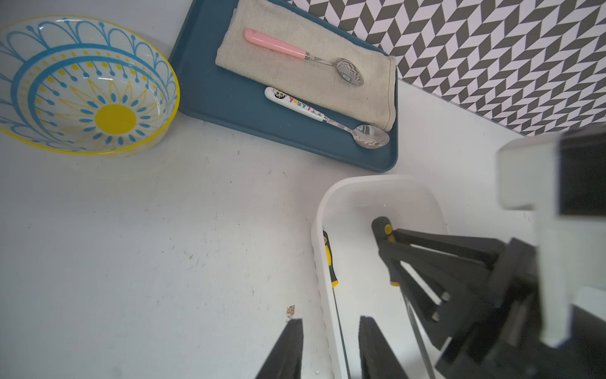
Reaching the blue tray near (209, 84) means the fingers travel 14.1 cm left, 8.9 cm up and 25.2 cm forward.
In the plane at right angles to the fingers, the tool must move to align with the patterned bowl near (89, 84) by 24.0 cm left and 8.9 cm up.
